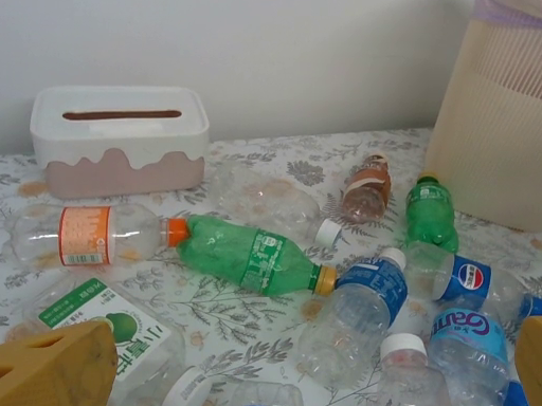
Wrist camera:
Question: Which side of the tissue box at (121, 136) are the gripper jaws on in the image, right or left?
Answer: right

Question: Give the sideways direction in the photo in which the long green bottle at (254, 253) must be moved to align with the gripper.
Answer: right

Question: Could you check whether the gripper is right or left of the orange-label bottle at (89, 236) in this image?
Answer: right

